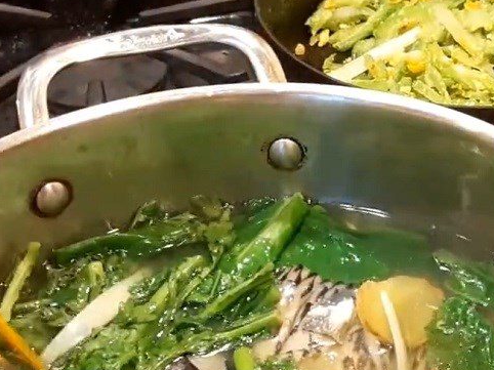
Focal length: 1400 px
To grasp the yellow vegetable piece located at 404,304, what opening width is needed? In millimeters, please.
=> 39 mm
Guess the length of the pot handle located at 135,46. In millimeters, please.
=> 110 mm
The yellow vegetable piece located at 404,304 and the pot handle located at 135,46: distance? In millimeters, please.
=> 167 mm
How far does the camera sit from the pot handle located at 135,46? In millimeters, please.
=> 627 mm
